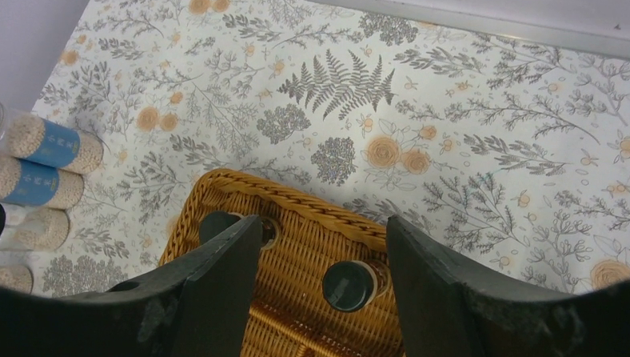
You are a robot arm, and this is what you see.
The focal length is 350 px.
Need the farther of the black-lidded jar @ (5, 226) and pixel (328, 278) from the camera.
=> The black-lidded jar @ (5, 226)
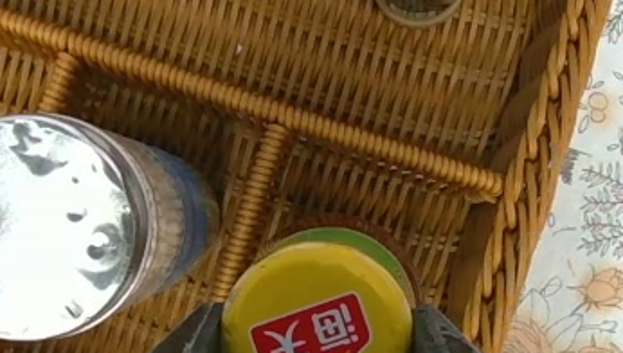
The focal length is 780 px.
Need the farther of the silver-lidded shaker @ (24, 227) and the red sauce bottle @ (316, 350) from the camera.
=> The silver-lidded shaker
